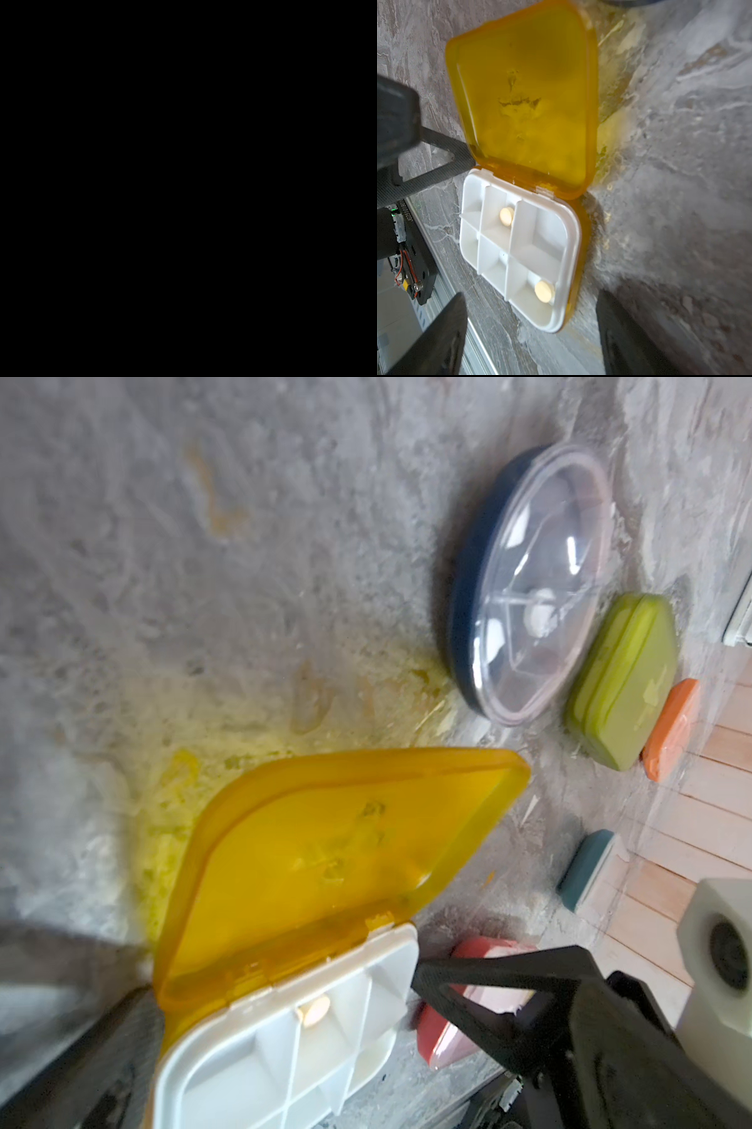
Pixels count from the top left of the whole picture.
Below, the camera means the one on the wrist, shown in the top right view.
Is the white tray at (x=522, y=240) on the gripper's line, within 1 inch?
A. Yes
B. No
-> A. Yes
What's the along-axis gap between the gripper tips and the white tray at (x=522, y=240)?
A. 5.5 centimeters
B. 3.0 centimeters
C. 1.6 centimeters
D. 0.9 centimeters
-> B. 3.0 centimeters
